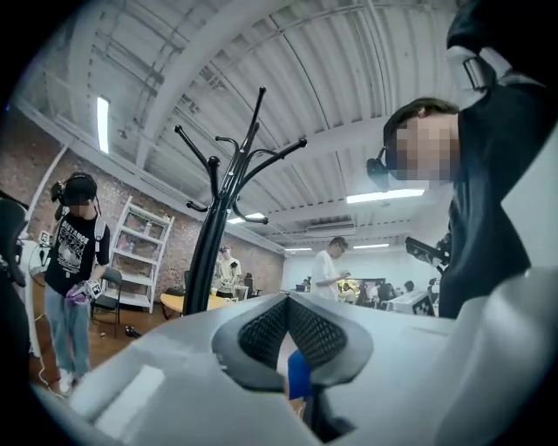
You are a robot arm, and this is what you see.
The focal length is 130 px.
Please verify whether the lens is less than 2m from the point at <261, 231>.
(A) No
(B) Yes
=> A
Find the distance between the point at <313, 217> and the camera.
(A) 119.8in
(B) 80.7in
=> A
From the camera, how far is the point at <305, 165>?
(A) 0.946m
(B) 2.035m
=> B
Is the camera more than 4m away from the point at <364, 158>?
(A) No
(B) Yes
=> A
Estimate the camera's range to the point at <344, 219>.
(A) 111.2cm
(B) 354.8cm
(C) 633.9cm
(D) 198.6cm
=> B
